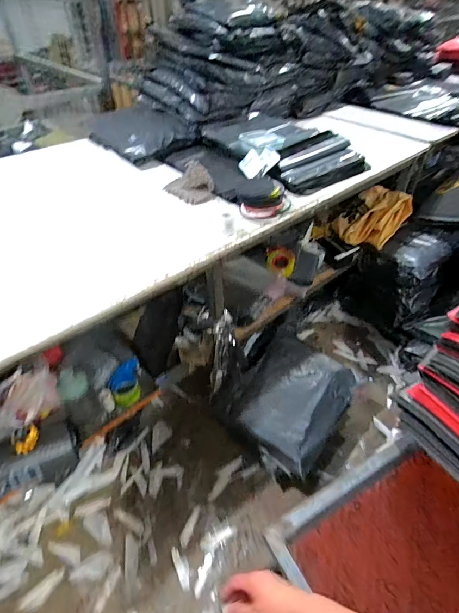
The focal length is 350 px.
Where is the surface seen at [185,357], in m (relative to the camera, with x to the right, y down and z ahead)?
(-0.158, 0.181, 1.236)

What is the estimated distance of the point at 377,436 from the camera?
4.523ft

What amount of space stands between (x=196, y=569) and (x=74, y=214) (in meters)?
1.230

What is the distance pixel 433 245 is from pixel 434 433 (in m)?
0.867

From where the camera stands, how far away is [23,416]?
951 mm

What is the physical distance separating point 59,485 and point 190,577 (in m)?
0.552

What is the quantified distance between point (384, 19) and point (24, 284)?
244.9 centimetres

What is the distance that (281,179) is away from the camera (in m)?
1.213

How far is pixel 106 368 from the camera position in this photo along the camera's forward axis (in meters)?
1.145

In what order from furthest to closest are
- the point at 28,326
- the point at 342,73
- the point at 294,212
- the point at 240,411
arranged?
the point at 342,73, the point at 240,411, the point at 294,212, the point at 28,326

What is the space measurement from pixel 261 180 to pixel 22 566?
1467 mm

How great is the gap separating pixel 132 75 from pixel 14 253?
1853 millimetres

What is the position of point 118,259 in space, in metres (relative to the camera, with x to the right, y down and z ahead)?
(-0.339, -0.142, 1.062)

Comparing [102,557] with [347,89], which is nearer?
[102,557]

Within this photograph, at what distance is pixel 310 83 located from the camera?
1736 mm

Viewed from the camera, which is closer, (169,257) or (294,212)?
(169,257)

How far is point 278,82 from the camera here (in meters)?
1.636

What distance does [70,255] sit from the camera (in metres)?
1.068

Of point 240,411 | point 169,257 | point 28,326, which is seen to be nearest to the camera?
point 28,326

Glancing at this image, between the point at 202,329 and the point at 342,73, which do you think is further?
the point at 342,73

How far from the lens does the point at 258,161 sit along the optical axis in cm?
126.5

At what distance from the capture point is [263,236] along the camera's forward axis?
110.8 centimetres

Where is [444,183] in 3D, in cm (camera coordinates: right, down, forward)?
(104.8, -59.7, 169.0)
